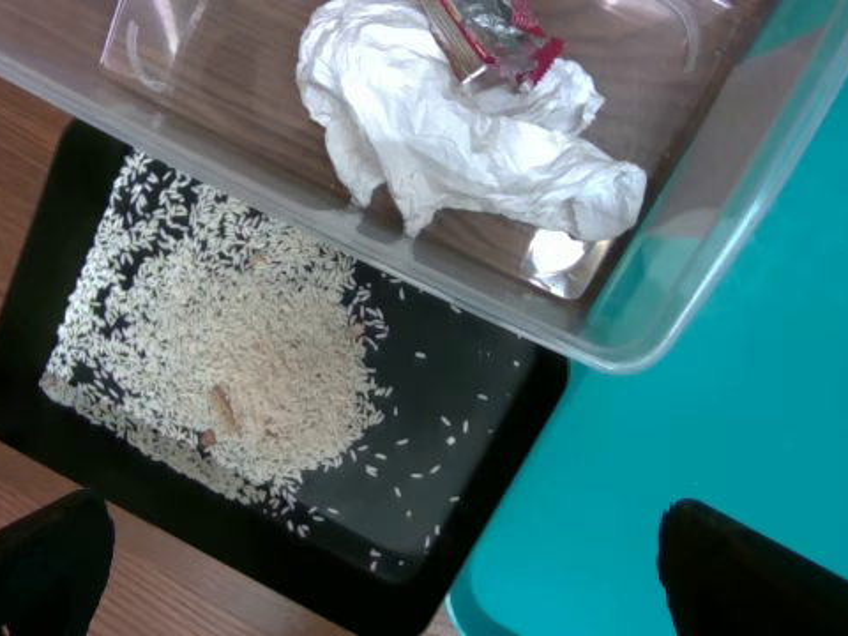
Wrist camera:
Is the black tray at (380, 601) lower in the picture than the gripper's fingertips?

yes

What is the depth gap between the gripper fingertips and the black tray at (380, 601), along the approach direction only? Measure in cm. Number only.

14.8

